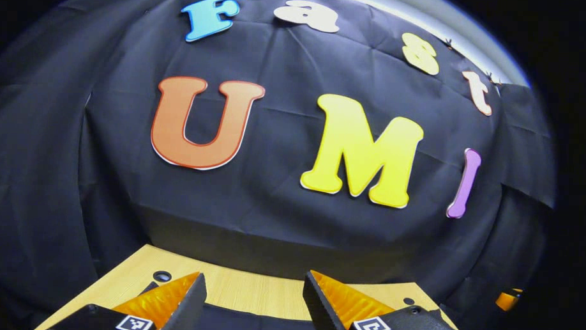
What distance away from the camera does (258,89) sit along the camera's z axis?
52.3 cm

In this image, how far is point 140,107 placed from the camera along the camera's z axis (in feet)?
1.559

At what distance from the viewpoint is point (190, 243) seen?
1.677 ft

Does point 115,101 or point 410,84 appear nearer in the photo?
point 115,101

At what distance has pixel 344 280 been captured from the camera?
1.907ft

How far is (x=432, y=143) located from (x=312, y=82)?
438 millimetres

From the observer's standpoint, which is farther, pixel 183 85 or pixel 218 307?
pixel 183 85

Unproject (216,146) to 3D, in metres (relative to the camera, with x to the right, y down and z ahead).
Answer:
(-0.196, -0.060, 0.505)

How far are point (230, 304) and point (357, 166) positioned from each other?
517 millimetres

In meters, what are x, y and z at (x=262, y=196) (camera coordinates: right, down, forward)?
(-0.077, 0.091, 0.510)

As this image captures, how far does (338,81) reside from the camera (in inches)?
20.72

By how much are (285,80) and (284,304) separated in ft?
2.258

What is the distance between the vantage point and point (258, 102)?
1.708 ft

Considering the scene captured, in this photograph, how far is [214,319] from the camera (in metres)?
0.293

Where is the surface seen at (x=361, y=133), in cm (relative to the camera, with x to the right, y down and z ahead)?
(18.7, -10.1, 53.0)

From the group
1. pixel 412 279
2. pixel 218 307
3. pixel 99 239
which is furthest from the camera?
pixel 412 279

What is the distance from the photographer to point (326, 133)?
52.0cm

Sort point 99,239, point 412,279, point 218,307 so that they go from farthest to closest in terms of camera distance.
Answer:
point 412,279 → point 99,239 → point 218,307

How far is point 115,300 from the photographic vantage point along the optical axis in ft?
0.715

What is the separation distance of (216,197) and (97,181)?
1.440 ft

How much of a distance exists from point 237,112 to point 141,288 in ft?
1.902

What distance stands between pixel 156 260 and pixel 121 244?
0.200 meters
